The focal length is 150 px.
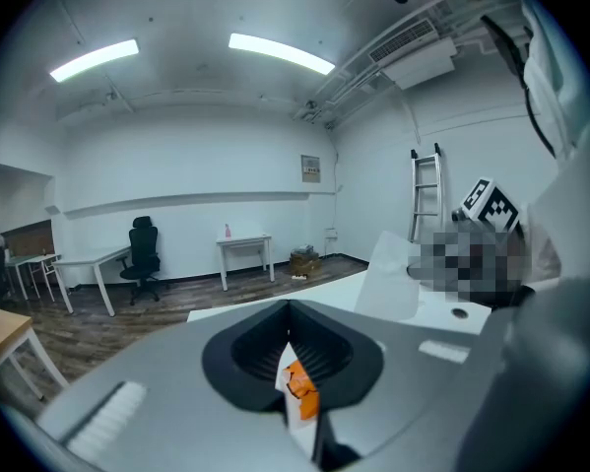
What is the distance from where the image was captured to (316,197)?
8.760ft

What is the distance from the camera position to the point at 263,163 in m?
2.138

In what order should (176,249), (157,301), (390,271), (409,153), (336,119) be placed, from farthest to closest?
(336,119)
(176,249)
(409,153)
(157,301)
(390,271)

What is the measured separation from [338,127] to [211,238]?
3009 mm

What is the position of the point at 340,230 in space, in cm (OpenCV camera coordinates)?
(89.1, -11.3, 288.6)

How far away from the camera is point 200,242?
1963mm

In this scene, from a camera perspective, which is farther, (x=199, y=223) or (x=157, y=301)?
(x=199, y=223)

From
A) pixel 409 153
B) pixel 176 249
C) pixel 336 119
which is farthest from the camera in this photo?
pixel 336 119

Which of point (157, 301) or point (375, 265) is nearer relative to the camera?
point (375, 265)

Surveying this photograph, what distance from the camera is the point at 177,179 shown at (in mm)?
1631

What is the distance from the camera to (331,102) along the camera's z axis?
5.957ft

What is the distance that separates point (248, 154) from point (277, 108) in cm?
97.1

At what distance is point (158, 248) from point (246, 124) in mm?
2315

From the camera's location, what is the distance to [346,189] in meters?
2.604

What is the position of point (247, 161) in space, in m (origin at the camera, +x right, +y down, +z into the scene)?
(-0.703, -1.127, 2.024)

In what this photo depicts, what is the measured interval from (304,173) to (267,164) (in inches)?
26.84

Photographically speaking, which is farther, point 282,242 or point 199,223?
point 282,242

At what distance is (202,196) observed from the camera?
187.5cm

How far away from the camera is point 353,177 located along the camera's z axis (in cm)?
242.6

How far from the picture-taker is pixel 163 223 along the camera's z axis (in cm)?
167.3

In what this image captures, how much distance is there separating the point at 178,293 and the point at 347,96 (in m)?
3.798

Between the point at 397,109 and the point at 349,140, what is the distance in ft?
3.190

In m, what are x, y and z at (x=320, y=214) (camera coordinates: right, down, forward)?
(0.481, -0.405, 2.766)
